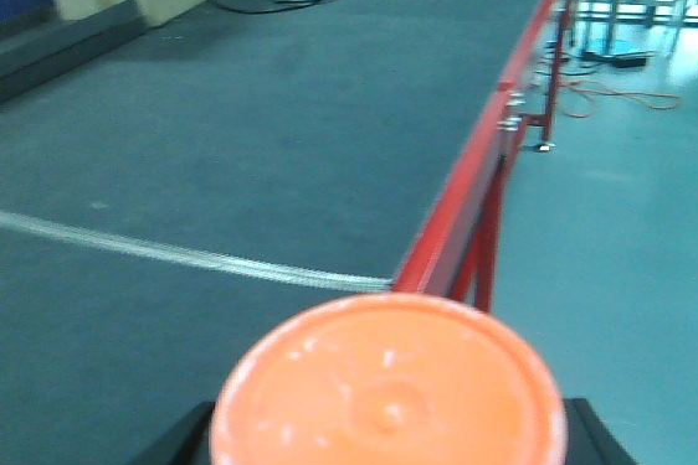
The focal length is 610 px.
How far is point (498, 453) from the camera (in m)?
0.084
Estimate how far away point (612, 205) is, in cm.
210.4
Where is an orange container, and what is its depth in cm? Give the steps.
Pixel: (388, 429)
Endpoints: (210, 441), (565, 441)
Apparent size = 565 - 210 = 355 px
Real size ≈ 4.9 cm
Distance = focal length · real size / apparent size = 610 · 4.9 / 355 = 8.4 cm
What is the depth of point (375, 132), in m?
0.983
